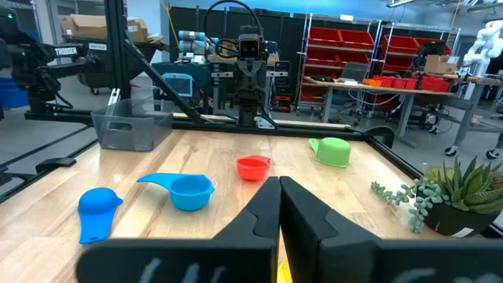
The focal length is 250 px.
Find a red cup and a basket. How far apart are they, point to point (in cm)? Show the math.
Red cup: pixel (253, 167), depth ≈ 50.2 cm
Basket: pixel (132, 128), depth ≈ 54.9 cm
Gap across the image ≈ 27.4 cm
Depth gap = 54.9 - 50.2 = 4.7 cm
Total distance = √(gap across the image² + depth gap²) = √(27.4² + 4.7²) = 27.8 cm
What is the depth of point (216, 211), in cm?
38.5
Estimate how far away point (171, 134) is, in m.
0.69
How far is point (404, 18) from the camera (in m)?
4.32
